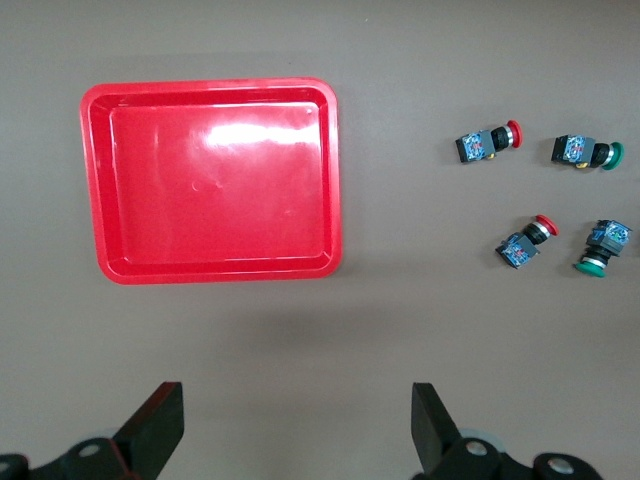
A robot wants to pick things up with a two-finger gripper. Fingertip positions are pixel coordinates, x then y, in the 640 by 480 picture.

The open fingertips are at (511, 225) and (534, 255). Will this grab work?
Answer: Yes

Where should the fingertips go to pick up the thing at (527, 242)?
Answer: [[499, 229], [541, 249]]

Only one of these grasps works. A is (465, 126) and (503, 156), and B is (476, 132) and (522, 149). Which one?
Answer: A

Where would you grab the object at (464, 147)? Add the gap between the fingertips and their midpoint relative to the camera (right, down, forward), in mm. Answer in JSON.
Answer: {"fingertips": [[479, 123], [491, 165]], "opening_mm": 59, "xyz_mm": [223, -137, 529]}

